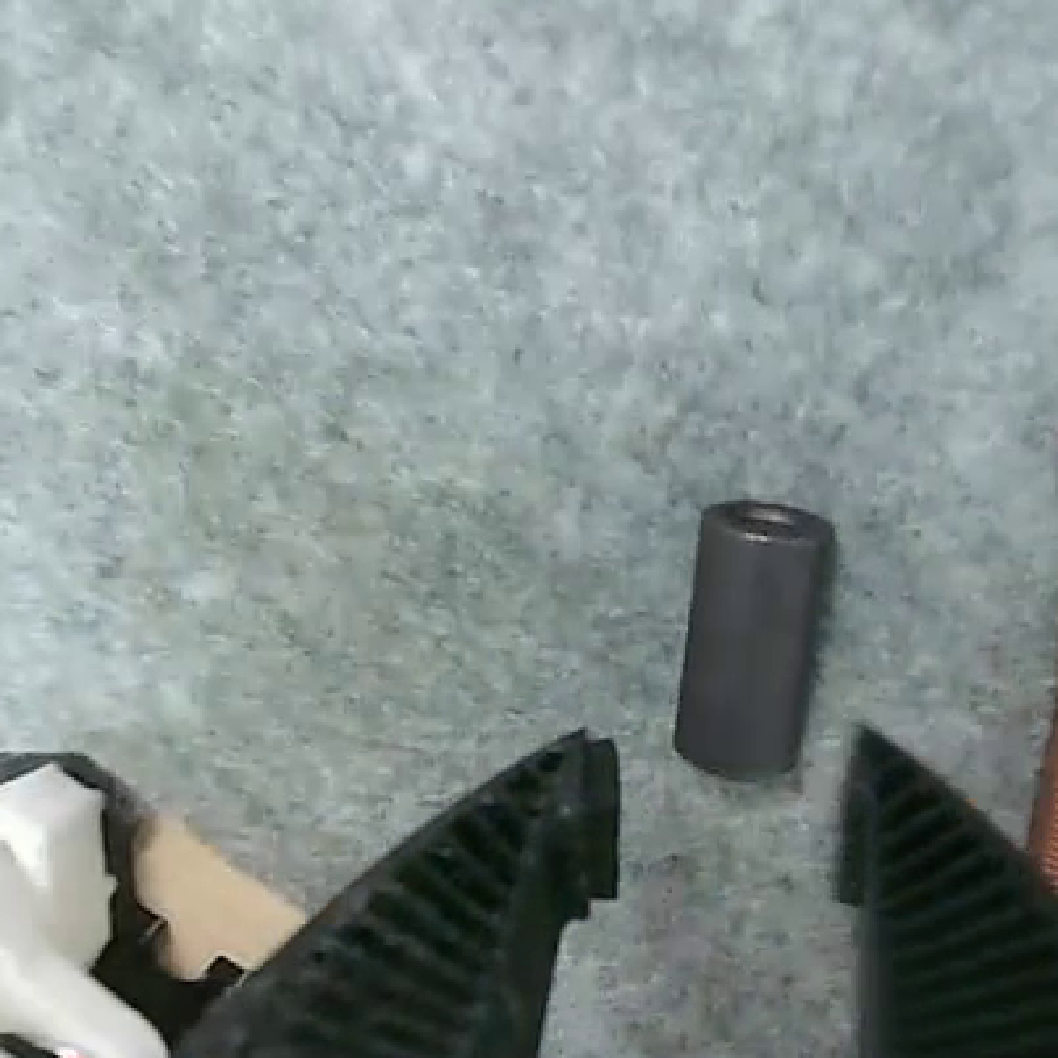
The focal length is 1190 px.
Tell me if the sleeve is wider than 2 in. (Y/N)
N.
What is the true length of the sleeve, not its size in pixels (inches)? Use a full sentence.
Based on the photo, the length of the sleeve is estimated at 1.5 in.
